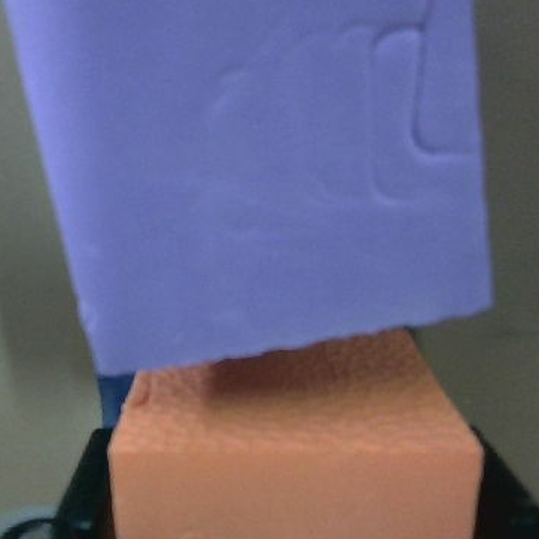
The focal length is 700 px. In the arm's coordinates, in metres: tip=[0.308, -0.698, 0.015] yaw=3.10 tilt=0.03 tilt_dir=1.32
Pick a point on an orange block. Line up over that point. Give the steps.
Orange block: at (291, 527)
Spot straight below the gripper: (285, 454)
Offset right in the picture: about 0.000 m
Offset up in the picture: about 0.012 m (as if seen from straight overhead; perspective puts the point's pixel below the landing spot)
Picture right, in the arm's axes = (cos(yaw), sin(yaw)) = (cos(3.10), sin(3.10)) = (-0.999, 0.042)
Picture up, in the arm's axes = (-sin(yaw), cos(yaw)) = (-0.042, -0.999)
Move = offset right * picture right + offset up * picture up = 0.000 * (-0.999, 0.042) + 0.012 * (-0.042, -0.999) = (-0.001, -0.012) m
Target = tip + move = (0.308, -0.698) + (-0.001, -0.012) = (0.307, -0.710) m
Length of the move = sqrt((-0.001)^2 + (-0.012)^2) = 0.012 m
Already lined up (within 0.02 m)? 0.012 < 0.02, so yes
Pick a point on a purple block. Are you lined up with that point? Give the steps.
Purple block: at (246, 154)
Spot straight below the gripper: (285, 454)
Offset right in the picture: about -0.007 m
Offset up in the picture: about 0.070 m
Picture right, in the arm's axes = (cos(yaw), sin(yaw)) = (cos(3.10), sin(3.10)) = (-0.999, 0.042)
Picture up, in the arm's axes = (-sin(yaw), cos(yaw)) = (-0.042, -0.999)
Move = offset right * picture right + offset up * picture up = -0.007 * (-0.999, 0.042) + 0.070 * (-0.042, -0.999) = (0.004, -0.070) m
Target = tip + move = (0.308, -0.698) + (0.004, -0.070) = (0.312, -0.768) m
Length of the move = sqrt(0.004^2 + (-0.070)^2) = 0.070 m
Lined up (within 0.02 m)? 0.070 >= 0.02, so no
